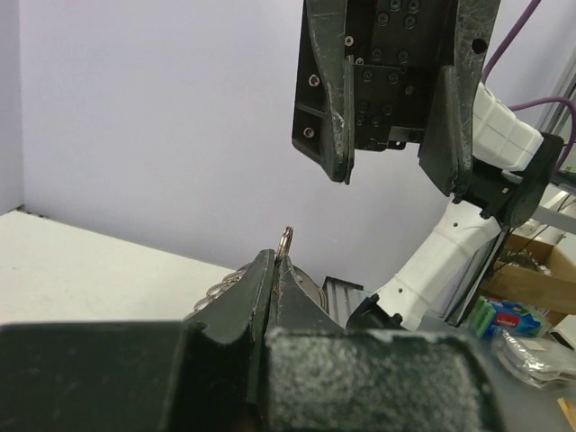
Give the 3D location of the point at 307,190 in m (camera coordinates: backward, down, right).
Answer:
(-0.772, -0.064, 0.046)

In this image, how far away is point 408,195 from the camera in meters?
0.760

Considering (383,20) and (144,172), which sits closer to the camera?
(383,20)

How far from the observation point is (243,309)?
3.40 inches

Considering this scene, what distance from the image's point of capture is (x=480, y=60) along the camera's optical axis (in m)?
0.171

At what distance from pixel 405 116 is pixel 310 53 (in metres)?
0.068

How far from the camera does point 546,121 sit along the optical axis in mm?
653

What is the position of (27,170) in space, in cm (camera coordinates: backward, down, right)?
(-80.3, -11.3, -59.4)

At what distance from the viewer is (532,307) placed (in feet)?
2.801

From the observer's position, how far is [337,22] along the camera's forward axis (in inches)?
6.74

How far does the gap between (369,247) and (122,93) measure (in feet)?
2.053

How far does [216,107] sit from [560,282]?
0.881 meters

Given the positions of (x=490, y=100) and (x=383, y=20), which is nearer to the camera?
(x=383, y=20)

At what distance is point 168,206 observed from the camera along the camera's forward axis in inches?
31.85

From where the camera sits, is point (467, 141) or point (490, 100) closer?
point (467, 141)

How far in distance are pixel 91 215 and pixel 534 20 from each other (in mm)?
988

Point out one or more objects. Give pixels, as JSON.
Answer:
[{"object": "silver ring", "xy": [286, 238]}]

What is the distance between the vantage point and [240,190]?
78.3 cm
